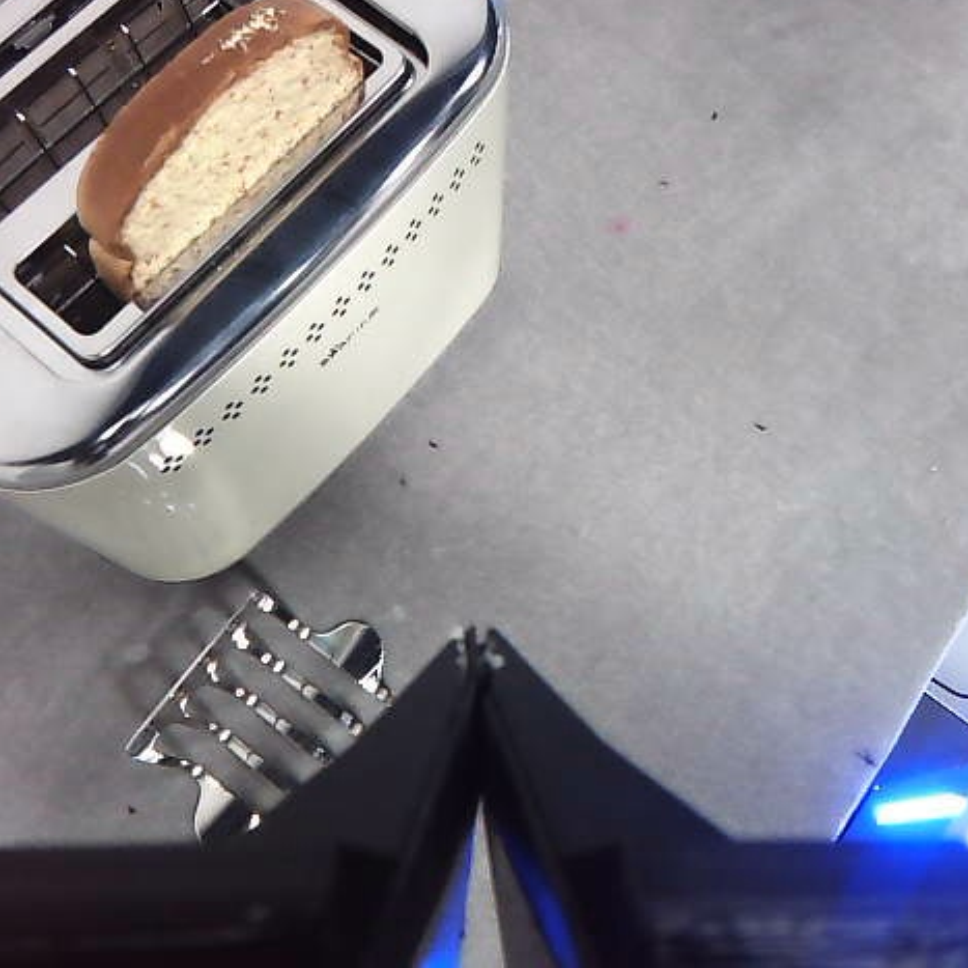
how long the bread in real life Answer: Approximately 100 millimeters.
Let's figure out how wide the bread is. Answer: Approximately 49 millimeters.
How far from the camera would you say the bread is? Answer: Approximately 274 millimeters.
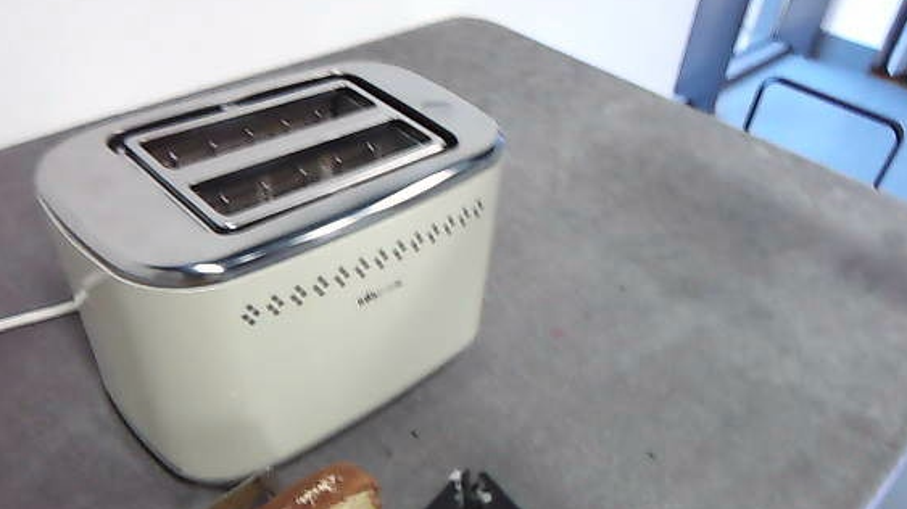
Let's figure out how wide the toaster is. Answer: Approximately 249 millimeters.
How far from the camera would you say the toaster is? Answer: Approximately 348 millimeters.
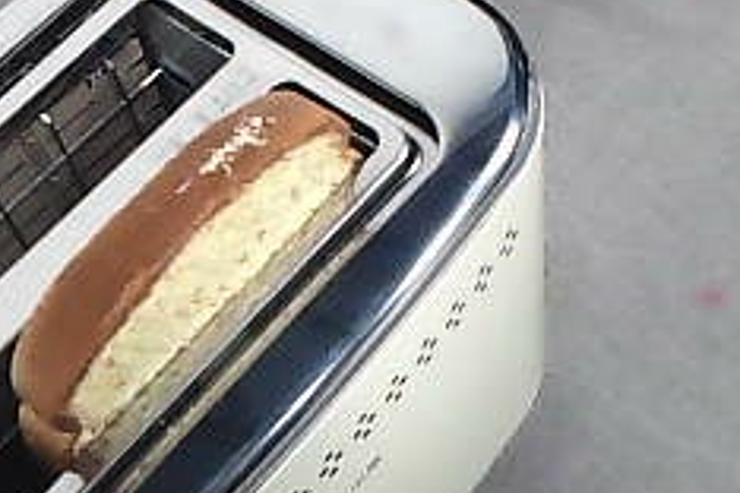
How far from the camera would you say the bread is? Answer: Approximately 322 millimeters.
